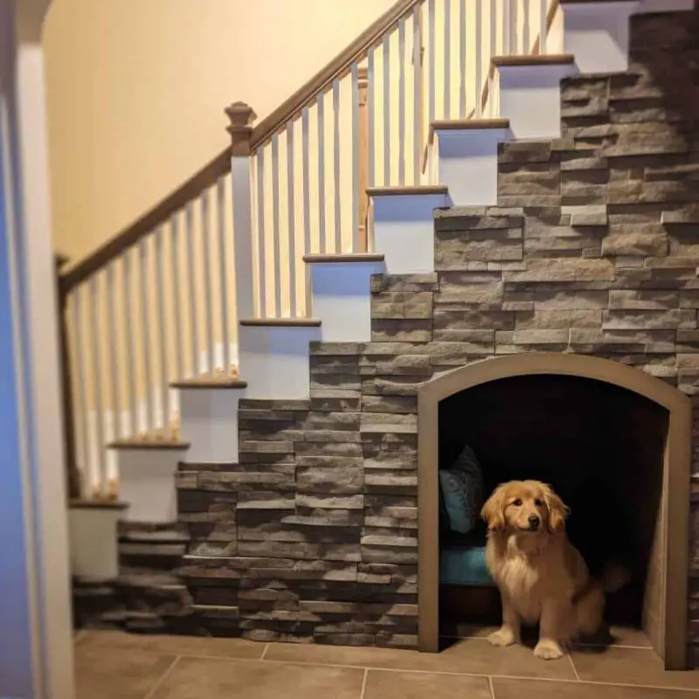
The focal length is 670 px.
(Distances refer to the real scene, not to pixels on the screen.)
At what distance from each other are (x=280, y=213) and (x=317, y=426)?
0.68m

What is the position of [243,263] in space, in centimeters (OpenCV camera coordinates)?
(-32, -26, 200)

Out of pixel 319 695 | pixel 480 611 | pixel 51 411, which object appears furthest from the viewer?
pixel 480 611

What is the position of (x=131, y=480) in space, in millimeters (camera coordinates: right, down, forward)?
(-655, 392, 1998)

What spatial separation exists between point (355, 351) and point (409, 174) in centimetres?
82

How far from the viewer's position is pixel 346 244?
8.87ft

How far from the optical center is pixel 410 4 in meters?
1.90

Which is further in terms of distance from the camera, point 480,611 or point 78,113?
point 78,113

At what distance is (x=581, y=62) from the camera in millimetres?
1801

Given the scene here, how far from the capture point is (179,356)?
2000 millimetres

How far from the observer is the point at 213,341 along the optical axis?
2.02 meters

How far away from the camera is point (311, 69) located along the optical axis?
9.24 feet

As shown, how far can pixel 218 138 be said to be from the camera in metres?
2.85

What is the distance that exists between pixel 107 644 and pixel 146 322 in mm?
1004

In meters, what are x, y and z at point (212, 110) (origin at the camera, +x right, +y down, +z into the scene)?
(-0.59, -1.02, 2.85)

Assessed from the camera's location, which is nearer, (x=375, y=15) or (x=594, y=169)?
(x=594, y=169)

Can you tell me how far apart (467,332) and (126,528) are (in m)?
1.18

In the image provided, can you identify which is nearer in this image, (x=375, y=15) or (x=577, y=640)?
(x=577, y=640)

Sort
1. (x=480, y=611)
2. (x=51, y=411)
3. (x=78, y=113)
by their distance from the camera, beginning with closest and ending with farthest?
1. (x=51, y=411)
2. (x=480, y=611)
3. (x=78, y=113)

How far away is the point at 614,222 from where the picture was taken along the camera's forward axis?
1822 mm

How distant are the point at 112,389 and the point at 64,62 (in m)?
1.54

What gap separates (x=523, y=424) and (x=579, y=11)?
1.37 m

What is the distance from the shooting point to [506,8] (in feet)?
6.26
